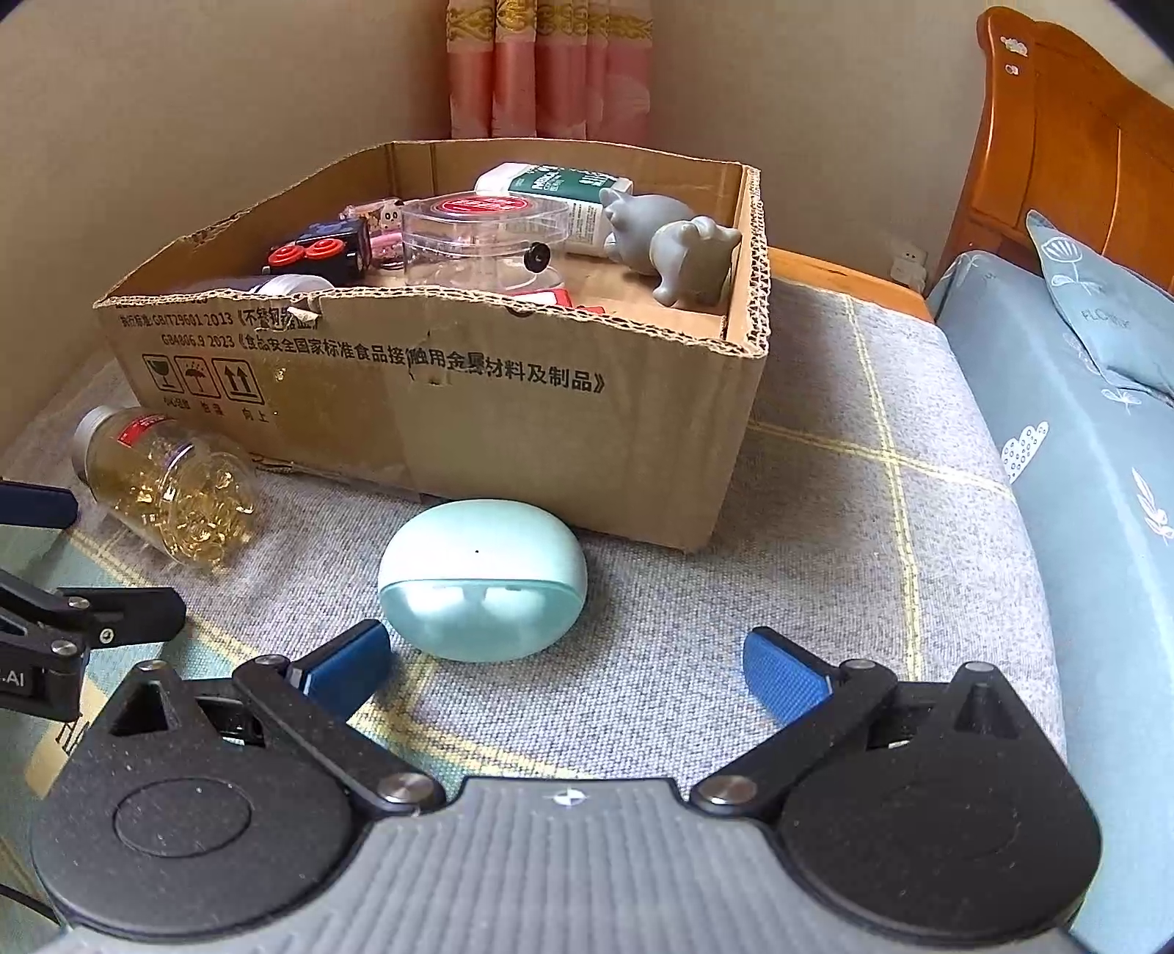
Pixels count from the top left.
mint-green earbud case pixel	x=482, y=579
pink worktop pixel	not in view
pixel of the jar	x=164, y=487
